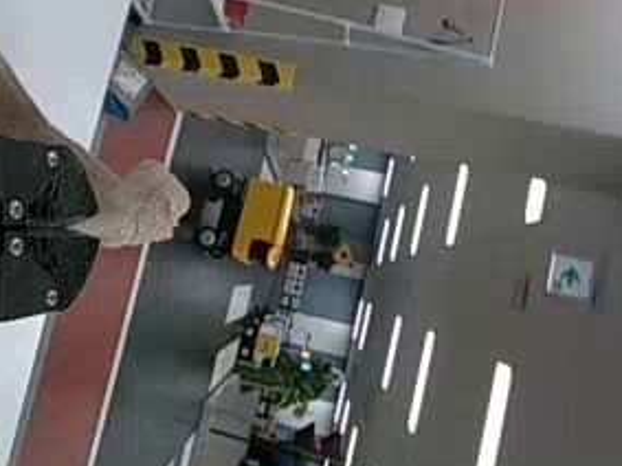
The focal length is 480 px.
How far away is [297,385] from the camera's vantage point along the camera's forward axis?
887.5 centimetres

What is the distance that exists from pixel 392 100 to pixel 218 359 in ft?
17.471

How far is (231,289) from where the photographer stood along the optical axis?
6.468 metres

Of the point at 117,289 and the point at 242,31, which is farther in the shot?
the point at 117,289

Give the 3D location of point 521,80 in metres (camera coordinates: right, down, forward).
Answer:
(0.891, -0.652, 2.113)

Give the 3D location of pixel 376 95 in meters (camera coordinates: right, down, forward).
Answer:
(0.286, -0.608, 2.139)

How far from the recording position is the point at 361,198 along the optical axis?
14516 millimetres

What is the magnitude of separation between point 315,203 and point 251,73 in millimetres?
12168

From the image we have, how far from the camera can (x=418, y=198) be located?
954.9cm

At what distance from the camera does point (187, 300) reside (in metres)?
4.356

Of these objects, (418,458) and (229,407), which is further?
(229,407)

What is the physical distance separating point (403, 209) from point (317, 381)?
419.1cm

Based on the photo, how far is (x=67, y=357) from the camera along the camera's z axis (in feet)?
7.379

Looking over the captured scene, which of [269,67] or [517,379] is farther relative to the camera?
[517,379]

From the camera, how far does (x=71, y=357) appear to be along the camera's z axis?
230.3cm

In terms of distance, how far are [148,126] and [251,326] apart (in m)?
6.783

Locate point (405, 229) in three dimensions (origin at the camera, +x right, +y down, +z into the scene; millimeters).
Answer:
(1932, -74, 10181)

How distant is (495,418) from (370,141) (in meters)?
2.543

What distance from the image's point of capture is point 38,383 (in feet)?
6.673

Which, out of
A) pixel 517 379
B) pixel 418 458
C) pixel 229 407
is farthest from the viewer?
pixel 229 407

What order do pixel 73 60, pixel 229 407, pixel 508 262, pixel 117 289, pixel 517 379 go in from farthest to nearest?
pixel 229 407 > pixel 508 262 > pixel 517 379 > pixel 117 289 > pixel 73 60

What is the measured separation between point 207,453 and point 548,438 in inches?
206.69

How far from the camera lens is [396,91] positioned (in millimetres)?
2127
